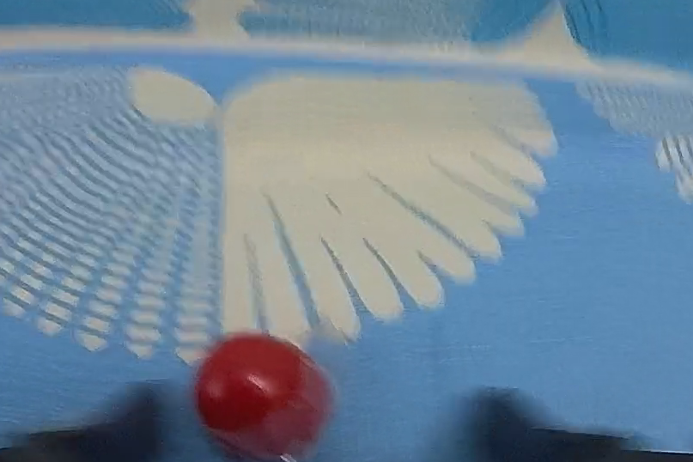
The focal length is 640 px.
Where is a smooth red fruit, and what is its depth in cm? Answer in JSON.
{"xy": [262, 397], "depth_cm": 13.4}
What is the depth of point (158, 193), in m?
0.225
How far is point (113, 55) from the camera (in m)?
0.267
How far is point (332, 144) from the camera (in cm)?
24.4
